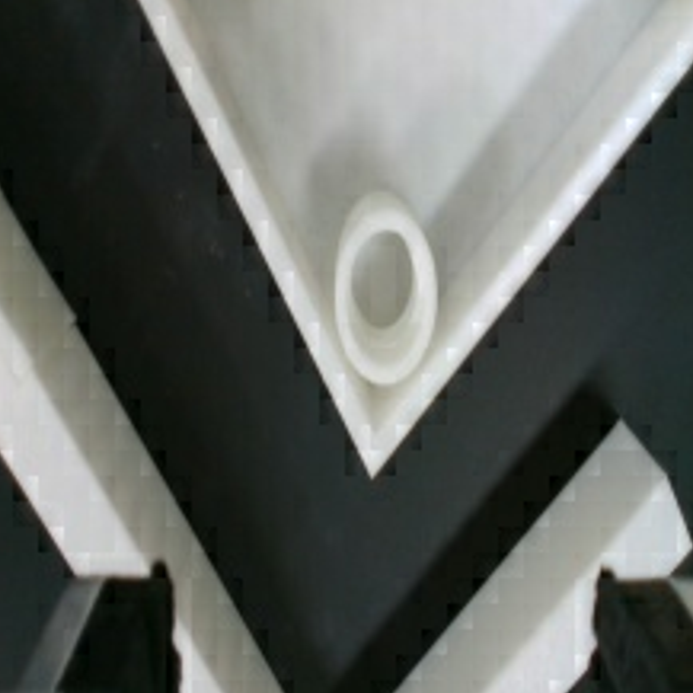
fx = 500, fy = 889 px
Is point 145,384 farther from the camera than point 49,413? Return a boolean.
True
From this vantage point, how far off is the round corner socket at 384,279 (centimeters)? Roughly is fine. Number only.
19
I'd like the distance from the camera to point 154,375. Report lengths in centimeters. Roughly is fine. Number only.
19
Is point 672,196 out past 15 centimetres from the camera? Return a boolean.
True
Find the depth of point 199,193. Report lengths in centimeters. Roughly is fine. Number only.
18
